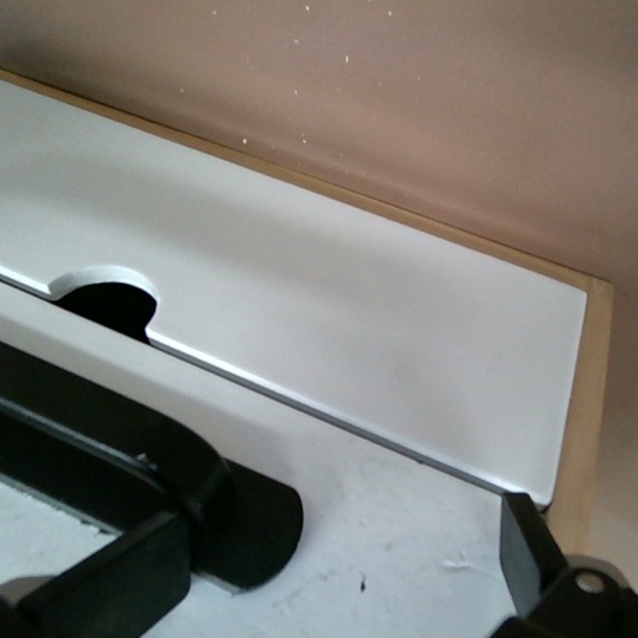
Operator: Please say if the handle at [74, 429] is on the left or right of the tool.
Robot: Left.
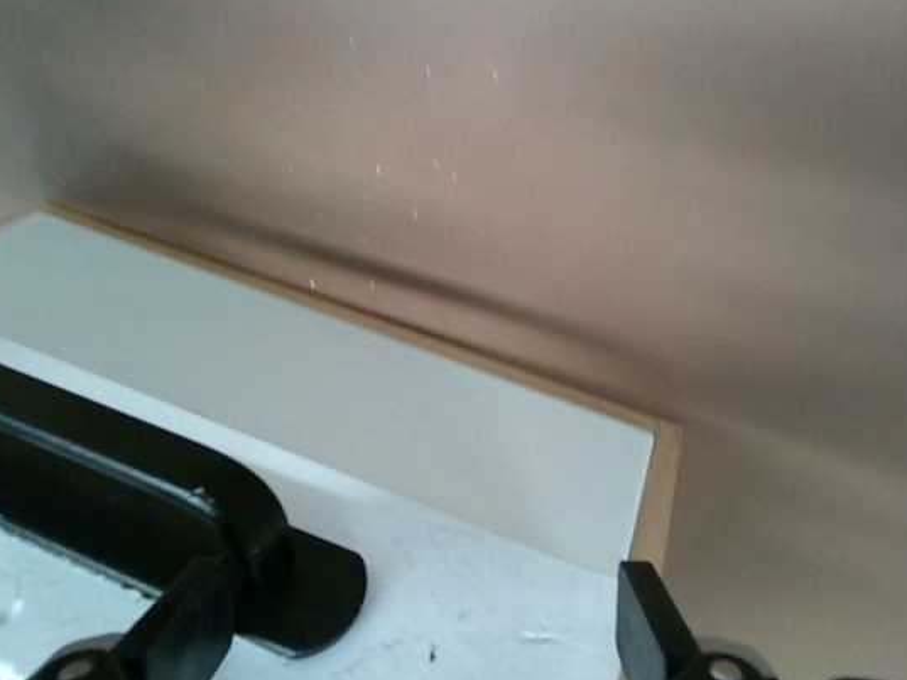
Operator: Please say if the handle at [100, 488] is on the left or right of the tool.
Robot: Left.
